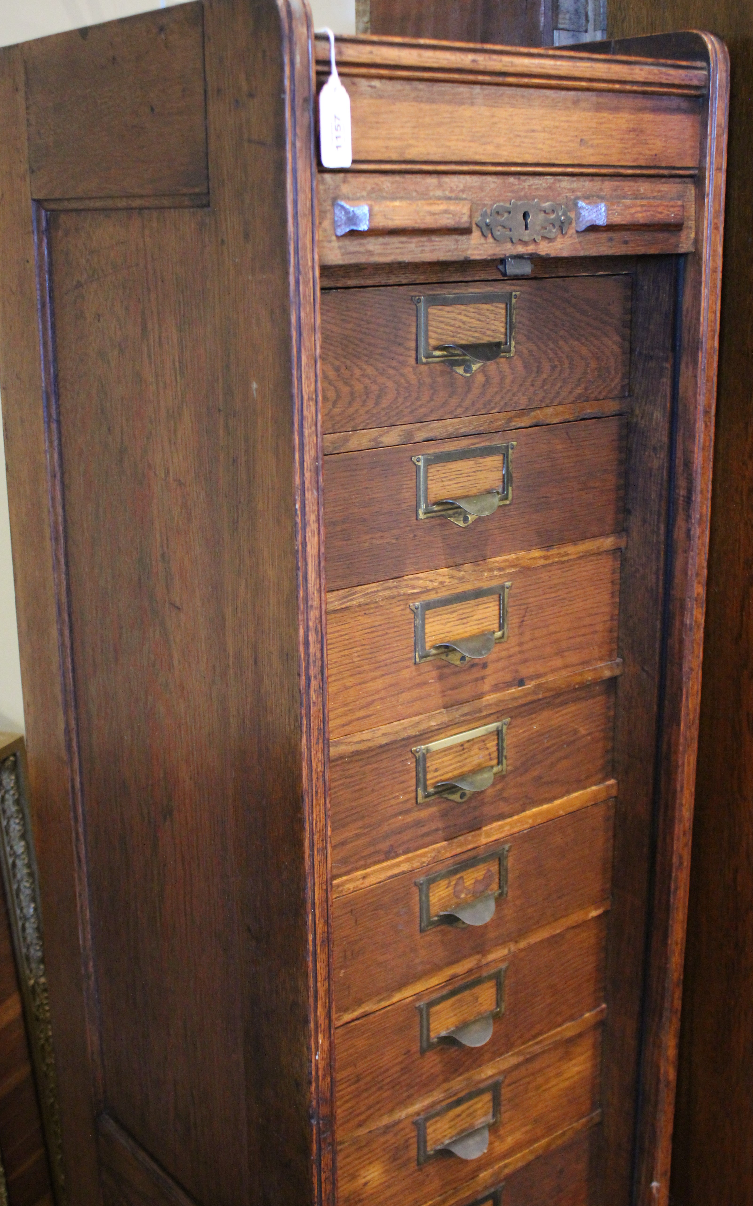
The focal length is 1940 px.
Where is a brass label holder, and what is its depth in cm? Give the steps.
Position in the image: (469, 503)
Opposite edges: (416, 498), (511, 470)
Apparent span = sqrt((511 - 416)**2 + (498 - 470)**2) = 99 px
Actual span ~ 8.6 cm
Distance = focal length * actual span / apparent span = 1940 * 8.6 / 99 = 168.5 cm
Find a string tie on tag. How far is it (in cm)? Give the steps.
Position in the image: (334, 116)
Opposite edges: (328, 28), (337, 167)
Apparent span = sqrt((337 - 328)**2 + (167 - 28)**2) = 139 px
Actual span ~ 10.3 cm
Distance = focal length * actual span / apparent span = 1940 * 10.3 / 139 = 143.8 cm
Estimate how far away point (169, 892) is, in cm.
176.7
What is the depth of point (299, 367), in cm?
146.9
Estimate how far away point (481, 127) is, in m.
1.543
